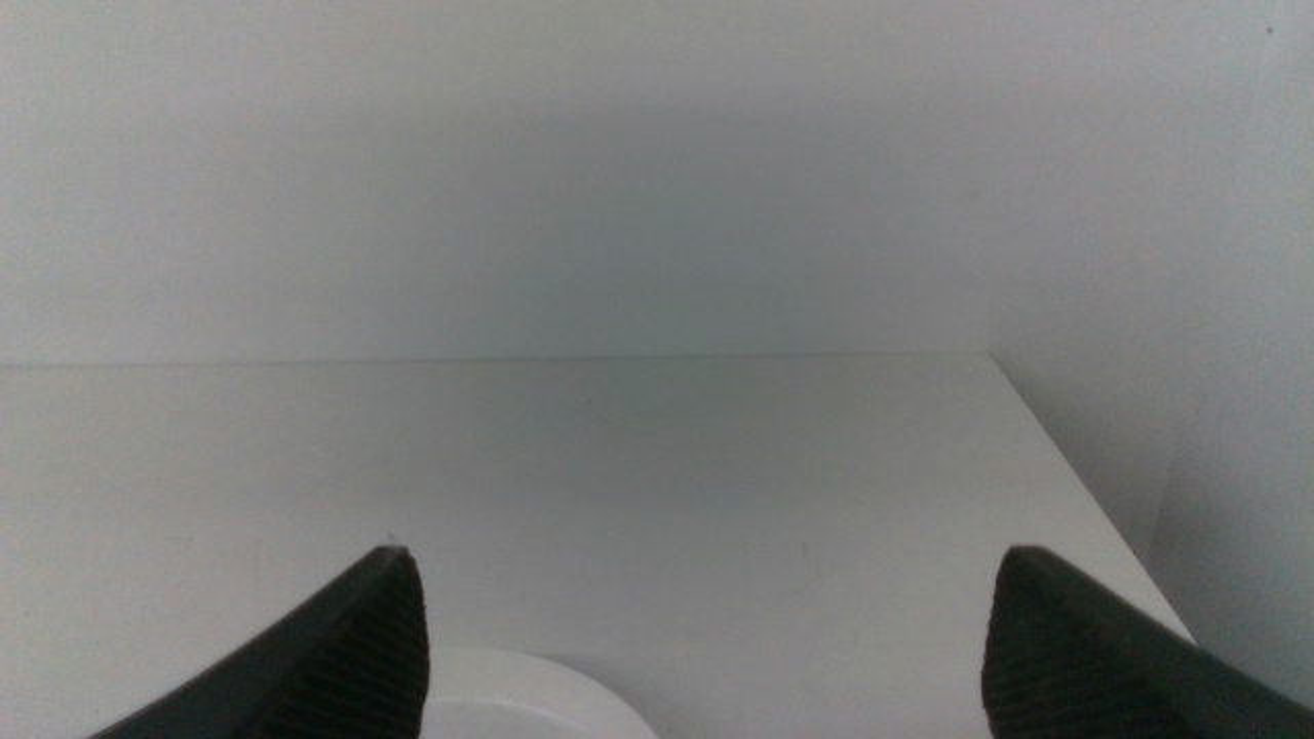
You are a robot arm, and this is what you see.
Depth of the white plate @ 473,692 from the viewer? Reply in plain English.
Maybe 14.3 inches.

